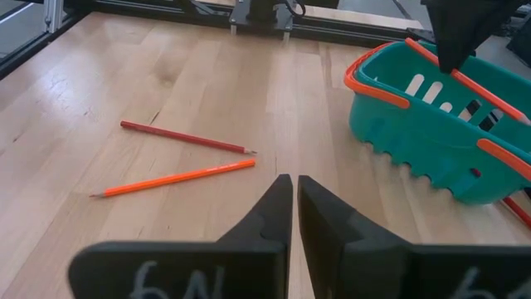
Horizontally speaking, would a leftward step take the gripper away from the teal basket @ (473,159)? Answer: yes
Which direction, right or left, gets the pencil @ (153,183) over to the teal basket @ (473,159)? Answer: right
